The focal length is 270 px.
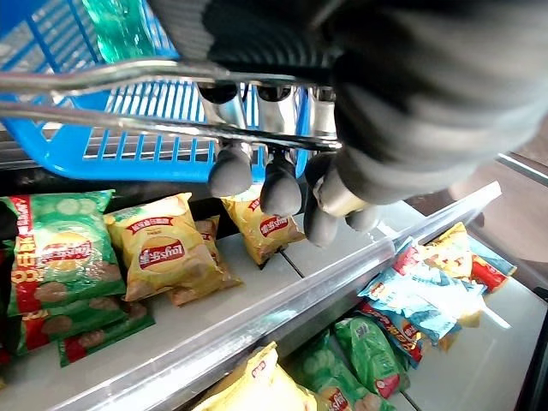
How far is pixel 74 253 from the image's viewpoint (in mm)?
404

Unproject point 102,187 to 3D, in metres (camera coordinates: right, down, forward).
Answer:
(-0.304, -0.059, 0.460)

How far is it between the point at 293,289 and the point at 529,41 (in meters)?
0.336

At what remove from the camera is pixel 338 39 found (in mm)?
59

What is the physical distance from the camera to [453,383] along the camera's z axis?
0.601 m

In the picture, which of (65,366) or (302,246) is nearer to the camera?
(65,366)

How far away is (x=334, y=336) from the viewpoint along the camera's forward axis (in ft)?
1.821

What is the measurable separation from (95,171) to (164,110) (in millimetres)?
118

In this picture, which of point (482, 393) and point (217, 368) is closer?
point (217, 368)

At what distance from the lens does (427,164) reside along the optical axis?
0.061 m

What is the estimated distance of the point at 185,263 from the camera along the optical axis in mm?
494

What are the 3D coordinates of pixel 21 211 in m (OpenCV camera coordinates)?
(-0.363, -0.015, 0.375)

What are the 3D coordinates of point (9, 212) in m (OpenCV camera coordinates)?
(-0.398, -0.013, 0.392)

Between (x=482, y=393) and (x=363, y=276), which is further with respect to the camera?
(x=482, y=393)

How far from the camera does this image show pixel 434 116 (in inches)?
2.01

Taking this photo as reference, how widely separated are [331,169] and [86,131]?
27.0 centimetres

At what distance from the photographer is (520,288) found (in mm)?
949

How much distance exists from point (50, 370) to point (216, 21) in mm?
574

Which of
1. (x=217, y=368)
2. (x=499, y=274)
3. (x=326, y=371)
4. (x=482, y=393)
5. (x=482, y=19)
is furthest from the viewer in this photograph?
(x=499, y=274)

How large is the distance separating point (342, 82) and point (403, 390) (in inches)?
26.35

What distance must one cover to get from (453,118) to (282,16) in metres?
0.043

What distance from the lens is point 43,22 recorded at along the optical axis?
21.4cm

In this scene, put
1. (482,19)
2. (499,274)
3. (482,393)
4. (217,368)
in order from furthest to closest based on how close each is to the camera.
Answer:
1. (499,274)
2. (482,393)
3. (217,368)
4. (482,19)
